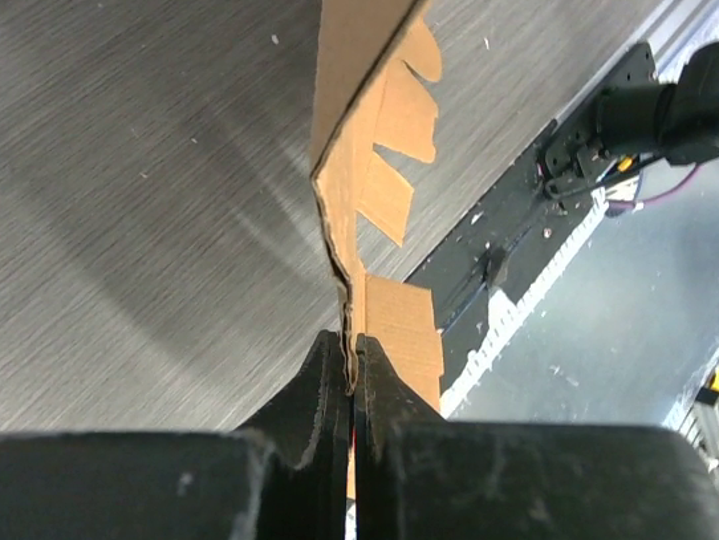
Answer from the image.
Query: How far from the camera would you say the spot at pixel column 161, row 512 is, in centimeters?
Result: I'd estimate 3.0 centimeters.
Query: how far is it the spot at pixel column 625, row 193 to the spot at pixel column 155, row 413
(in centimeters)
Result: Roughly 50.8 centimeters in a straight line.
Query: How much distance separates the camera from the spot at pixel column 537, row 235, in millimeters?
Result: The spot at pixel column 537, row 235 sits about 483 millimeters away.
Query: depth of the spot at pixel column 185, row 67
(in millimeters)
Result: 287 millimeters or so.
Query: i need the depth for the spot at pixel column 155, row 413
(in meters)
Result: Roughly 0.306 meters.
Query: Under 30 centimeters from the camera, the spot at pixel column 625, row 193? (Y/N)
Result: N
